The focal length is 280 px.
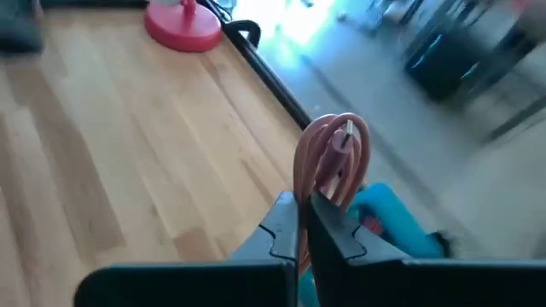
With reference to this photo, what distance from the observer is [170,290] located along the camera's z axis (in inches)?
1.37

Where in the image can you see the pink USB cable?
[334,162]

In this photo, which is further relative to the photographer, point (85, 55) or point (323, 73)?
point (323, 73)

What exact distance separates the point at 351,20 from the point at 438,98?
129.3 cm

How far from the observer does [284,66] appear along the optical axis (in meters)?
2.163

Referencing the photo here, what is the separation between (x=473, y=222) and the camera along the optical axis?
1.818 m

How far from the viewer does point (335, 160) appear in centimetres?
10.3

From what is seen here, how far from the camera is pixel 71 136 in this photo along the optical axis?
1.188ft

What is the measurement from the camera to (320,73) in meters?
2.266

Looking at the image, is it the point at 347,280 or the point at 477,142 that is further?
the point at 477,142

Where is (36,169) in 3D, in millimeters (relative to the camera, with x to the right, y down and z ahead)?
(-288, 18, 324)

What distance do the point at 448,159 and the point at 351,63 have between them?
1.143 m

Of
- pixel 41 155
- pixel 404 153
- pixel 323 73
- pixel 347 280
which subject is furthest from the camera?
pixel 323 73

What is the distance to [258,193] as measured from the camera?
404mm

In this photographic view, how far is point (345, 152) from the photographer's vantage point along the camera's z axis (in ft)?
0.333

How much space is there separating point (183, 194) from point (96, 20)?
0.394m

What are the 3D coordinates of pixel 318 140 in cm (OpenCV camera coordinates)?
(1.5, -0.5, 10.3)

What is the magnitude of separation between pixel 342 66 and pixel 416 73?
752mm
